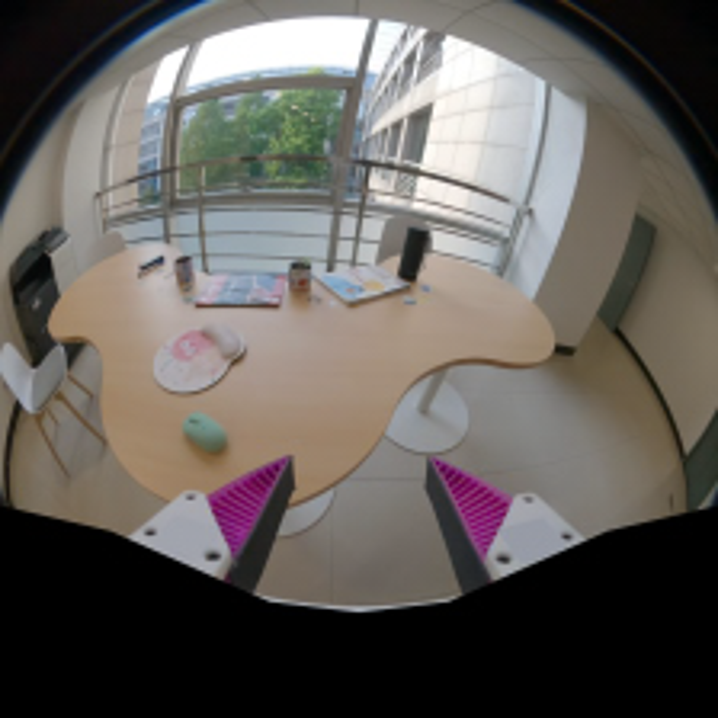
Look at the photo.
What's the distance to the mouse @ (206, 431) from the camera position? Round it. Approximately 0.43 m.
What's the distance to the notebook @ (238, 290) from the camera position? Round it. Approximately 0.83 m.
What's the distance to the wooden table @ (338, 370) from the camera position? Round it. Approximately 0.64 m.
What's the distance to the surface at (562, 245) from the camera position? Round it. Approximately 1.56 m.
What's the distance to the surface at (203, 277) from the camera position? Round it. Approximately 0.88 m.
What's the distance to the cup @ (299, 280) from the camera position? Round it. Approximately 0.84 m.
